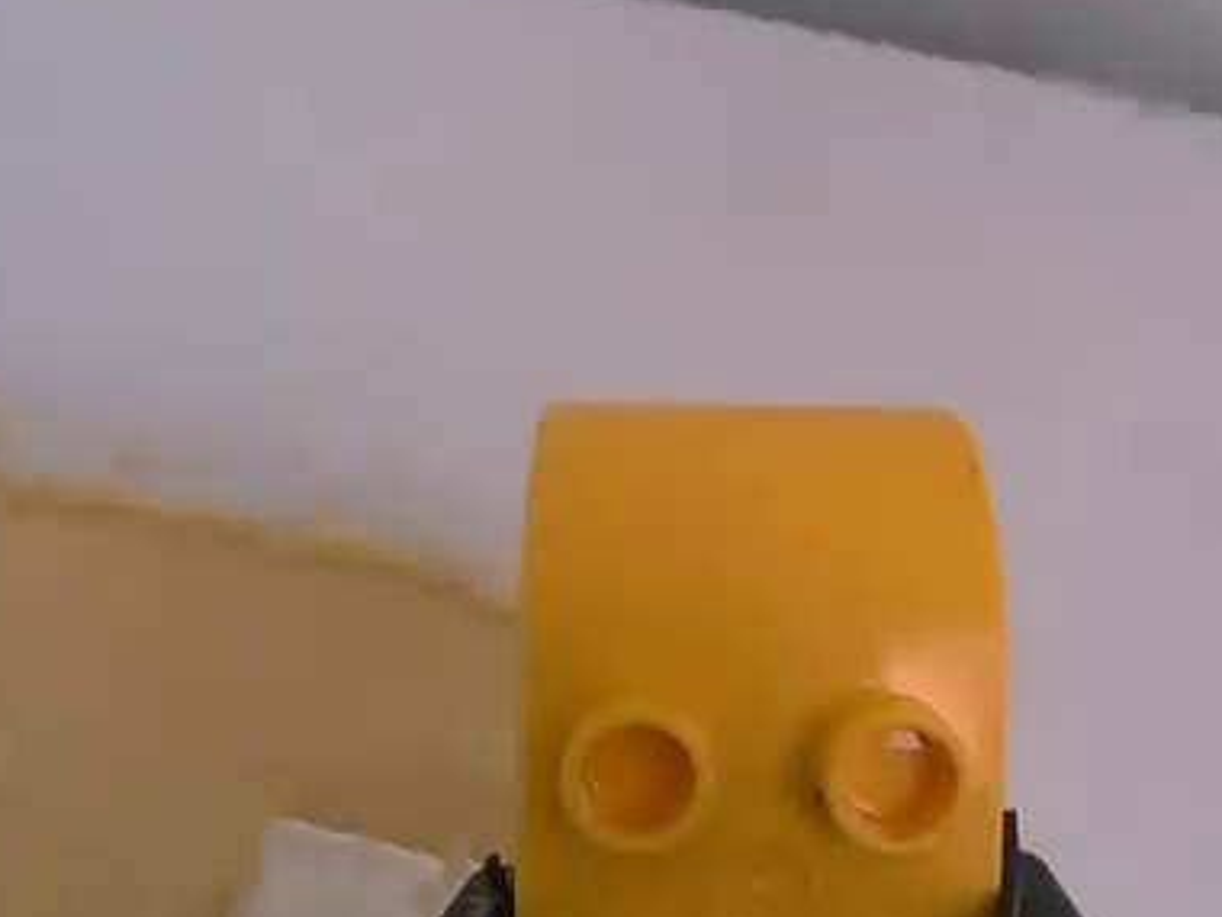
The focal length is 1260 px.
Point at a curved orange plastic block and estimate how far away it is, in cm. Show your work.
Position in the image: (763, 558)
Edge pixels: (522, 814), (1001, 814)
Apparent size = 1001 - 522 = 479 px
True size: about 3.1 cm
Distance from the camera = focal length * true size / apparent size = 1260 * 3.1 / 479 = 8.2 cm
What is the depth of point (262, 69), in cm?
29.6
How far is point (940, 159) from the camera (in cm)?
29.9
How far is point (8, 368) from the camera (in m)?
0.27
